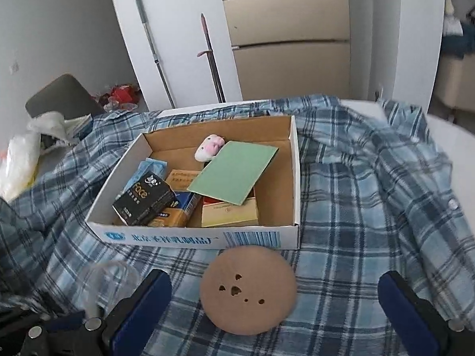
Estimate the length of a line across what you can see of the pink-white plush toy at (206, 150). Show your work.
Real span: about 4.3 cm
Edges: (198, 161), (219, 136)
Span in the image = sqrt((219 - 198)^2 + (161 - 136)^2) = 33 px
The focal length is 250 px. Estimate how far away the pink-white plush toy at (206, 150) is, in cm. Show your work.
Depth = focal length * real span / span in the image = 250 * 4.3 / 33 = 32.6 cm
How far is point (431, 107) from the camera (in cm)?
140.9
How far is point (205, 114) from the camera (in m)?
0.43
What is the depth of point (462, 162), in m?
0.29
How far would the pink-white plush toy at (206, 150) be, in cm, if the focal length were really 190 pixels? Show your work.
Depth = focal length * real span / span in the image = 190 * 4.3 / 33 = 24.8 cm
